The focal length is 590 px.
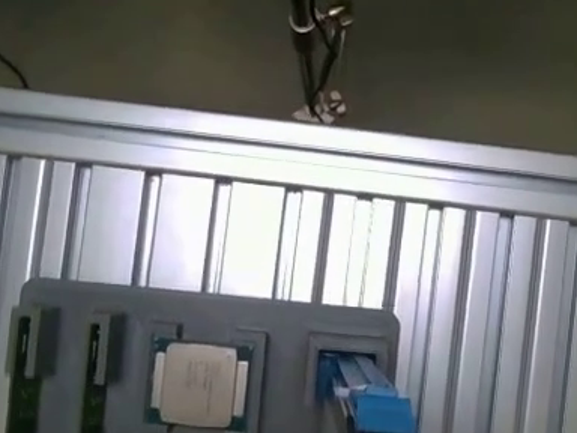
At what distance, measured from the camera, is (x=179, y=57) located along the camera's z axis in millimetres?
1198

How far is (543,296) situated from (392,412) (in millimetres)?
194

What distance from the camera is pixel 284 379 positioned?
0.311 meters

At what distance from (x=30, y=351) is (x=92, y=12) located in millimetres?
1061

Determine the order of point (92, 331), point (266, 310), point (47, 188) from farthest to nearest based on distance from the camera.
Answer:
point (47, 188), point (266, 310), point (92, 331)

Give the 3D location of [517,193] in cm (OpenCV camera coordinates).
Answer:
(12.8, -1.3, 32.4)

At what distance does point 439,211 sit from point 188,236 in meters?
0.140

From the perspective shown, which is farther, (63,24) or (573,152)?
(63,24)

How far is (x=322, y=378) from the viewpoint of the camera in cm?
29.6

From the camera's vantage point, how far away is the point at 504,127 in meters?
1.149

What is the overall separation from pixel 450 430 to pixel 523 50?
3.411 feet

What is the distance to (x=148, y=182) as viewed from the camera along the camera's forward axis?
0.339 m

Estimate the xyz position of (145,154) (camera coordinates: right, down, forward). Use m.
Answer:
(-0.079, -0.034, 0.338)

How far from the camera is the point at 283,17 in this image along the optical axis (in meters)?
1.199

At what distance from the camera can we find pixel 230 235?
1.086ft

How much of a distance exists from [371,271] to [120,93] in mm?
983

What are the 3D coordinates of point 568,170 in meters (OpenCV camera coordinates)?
(0.157, -0.026, 0.323)

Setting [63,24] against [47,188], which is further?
[63,24]

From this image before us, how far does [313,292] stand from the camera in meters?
0.324

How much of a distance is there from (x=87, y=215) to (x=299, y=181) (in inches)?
4.67

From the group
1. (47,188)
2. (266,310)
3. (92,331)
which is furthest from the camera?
(47,188)

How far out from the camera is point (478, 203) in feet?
1.064

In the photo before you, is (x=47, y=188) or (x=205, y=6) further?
(x=205, y=6)
